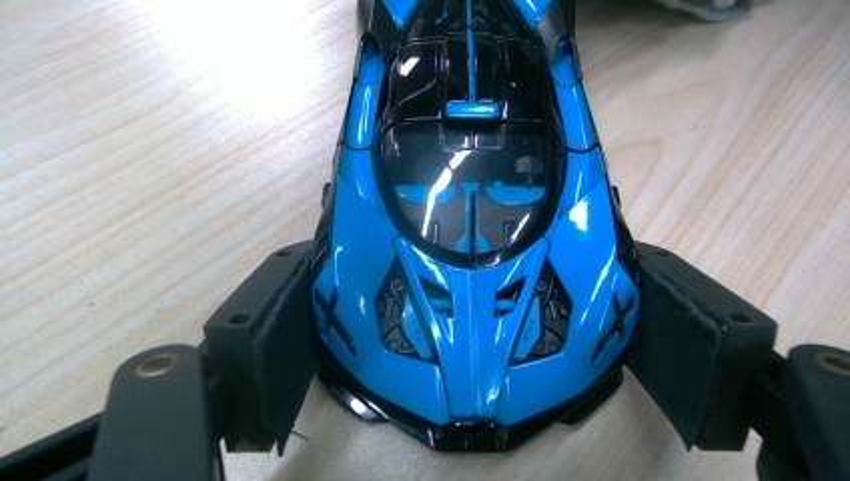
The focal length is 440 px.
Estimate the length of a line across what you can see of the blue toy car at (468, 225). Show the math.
Real size ~ 5.7 cm
Endpoints: (319, 225), (624, 225)
Size in the image = 624 - 319 = 305 px
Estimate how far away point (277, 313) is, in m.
0.07
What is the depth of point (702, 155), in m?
0.14
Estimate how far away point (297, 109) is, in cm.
14.7
